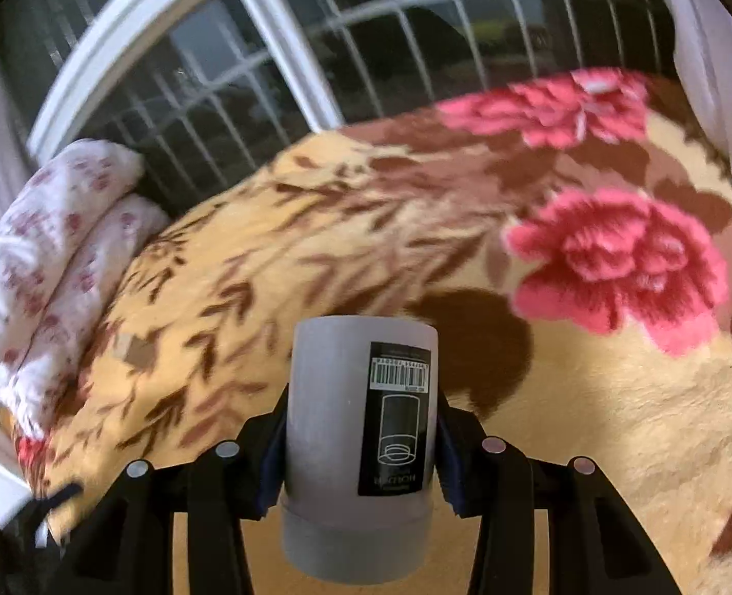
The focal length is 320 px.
Along the viewing direction, how far away is the grey cup? In centimeters, please.
=> 7.6 centimeters.
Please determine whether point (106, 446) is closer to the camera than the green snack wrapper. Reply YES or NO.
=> Not in frame.
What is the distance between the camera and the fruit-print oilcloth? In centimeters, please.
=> Can't see any fruit-print oilcloth.
